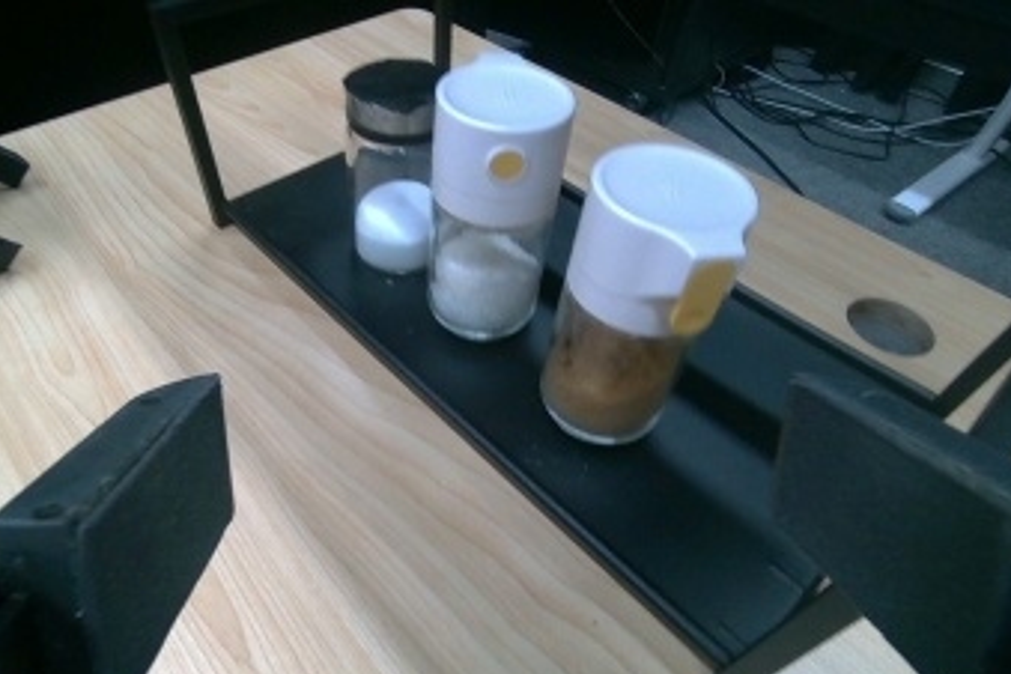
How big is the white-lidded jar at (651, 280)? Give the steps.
Actual span ~ 13.0 cm
Edge pixels: (611, 443), (684, 148)
Apparent span = sqrt((684 - 611)**2 + (443 - 148)**2) = 304 px
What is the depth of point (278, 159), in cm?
49.2
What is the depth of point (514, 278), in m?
0.319
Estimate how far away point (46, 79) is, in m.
1.322
